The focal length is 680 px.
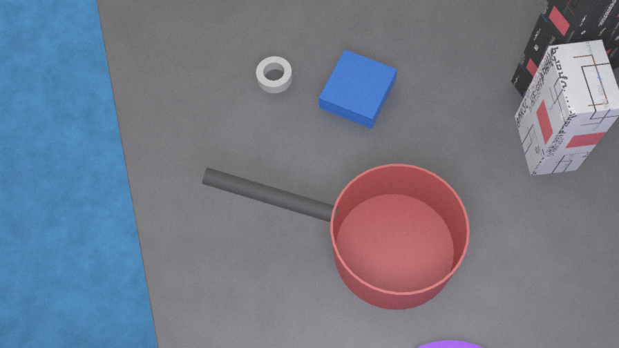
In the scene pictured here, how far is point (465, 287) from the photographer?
0.895m

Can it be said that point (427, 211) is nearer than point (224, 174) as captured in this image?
No

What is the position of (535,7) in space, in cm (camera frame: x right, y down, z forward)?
(35.6, -26.1, 106.5)

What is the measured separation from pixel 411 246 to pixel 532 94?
0.260 m

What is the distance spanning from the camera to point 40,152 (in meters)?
1.996

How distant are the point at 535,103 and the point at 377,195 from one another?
0.798ft

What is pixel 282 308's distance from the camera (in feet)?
2.937

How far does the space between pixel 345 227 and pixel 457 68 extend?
1.010ft

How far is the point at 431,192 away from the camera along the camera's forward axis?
0.901 meters

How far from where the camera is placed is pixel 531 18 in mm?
1058

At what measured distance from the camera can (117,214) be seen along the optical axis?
6.255ft

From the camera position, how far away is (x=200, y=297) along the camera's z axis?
906 millimetres

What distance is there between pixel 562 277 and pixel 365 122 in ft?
1.117

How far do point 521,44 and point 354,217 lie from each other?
0.384 m

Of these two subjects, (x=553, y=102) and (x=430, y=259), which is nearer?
(x=553, y=102)

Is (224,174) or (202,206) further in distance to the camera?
(202,206)

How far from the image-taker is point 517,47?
103.8 centimetres

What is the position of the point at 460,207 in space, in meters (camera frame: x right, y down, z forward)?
(0.188, 0.042, 0.845)

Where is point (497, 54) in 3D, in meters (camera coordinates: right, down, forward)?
(0.286, -0.182, 1.035)

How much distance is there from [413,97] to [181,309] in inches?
17.86

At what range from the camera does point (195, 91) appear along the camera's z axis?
1034 mm
